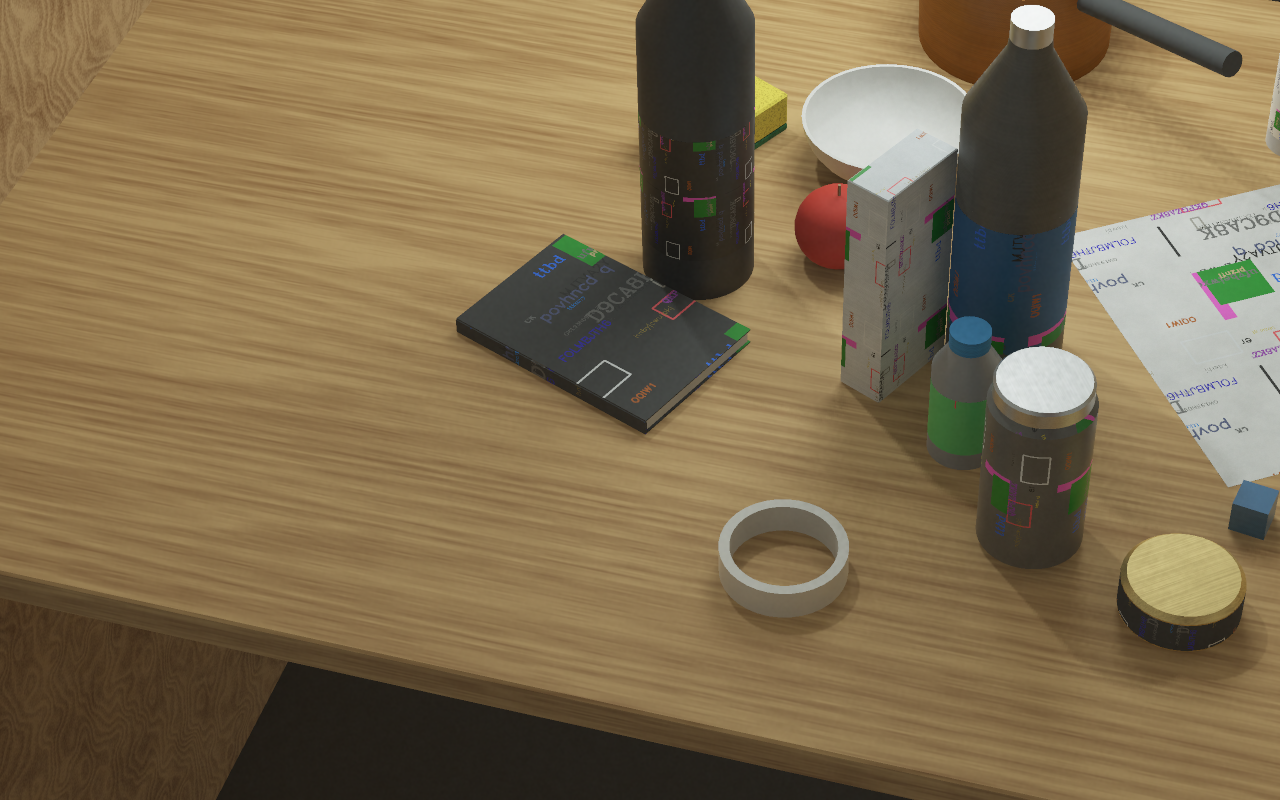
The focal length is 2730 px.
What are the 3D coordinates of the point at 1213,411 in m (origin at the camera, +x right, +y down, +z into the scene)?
(0.425, 0.009, 2.025)

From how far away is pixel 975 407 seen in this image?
6.379 feet

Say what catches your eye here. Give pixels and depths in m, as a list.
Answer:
- jar (1037, 457): 1.832 m
- bottle (961, 394): 1.937 m

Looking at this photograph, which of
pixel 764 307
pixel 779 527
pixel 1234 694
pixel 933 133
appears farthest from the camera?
pixel 933 133

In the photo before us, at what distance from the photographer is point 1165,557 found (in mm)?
1871

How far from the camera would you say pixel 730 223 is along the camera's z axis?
208.7 centimetres

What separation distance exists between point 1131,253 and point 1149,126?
0.17m

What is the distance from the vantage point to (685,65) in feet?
6.49

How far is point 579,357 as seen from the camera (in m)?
2.07

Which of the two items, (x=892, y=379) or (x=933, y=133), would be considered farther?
(x=933, y=133)

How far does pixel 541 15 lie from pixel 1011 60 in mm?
646

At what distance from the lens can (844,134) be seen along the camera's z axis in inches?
89.18

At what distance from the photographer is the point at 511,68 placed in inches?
92.79

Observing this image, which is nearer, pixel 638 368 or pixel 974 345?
pixel 974 345

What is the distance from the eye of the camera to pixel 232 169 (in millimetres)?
2264

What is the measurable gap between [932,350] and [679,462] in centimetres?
22.0

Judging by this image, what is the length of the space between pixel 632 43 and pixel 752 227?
1.071 feet

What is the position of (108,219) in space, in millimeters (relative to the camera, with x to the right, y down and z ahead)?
(-432, -147, 2221)
